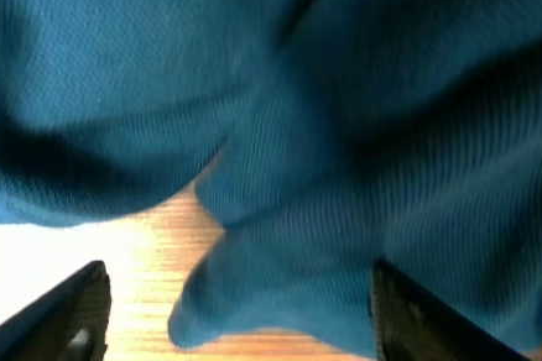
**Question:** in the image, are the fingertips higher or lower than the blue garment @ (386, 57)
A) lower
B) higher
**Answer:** A

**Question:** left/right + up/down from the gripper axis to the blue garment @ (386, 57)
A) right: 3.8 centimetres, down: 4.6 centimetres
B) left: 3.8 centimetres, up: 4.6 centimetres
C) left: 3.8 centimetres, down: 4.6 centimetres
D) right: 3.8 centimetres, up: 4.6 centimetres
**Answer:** D

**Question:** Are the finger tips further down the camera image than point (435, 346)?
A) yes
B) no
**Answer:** B

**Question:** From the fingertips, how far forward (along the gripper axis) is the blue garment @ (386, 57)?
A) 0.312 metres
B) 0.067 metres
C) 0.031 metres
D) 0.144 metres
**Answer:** C

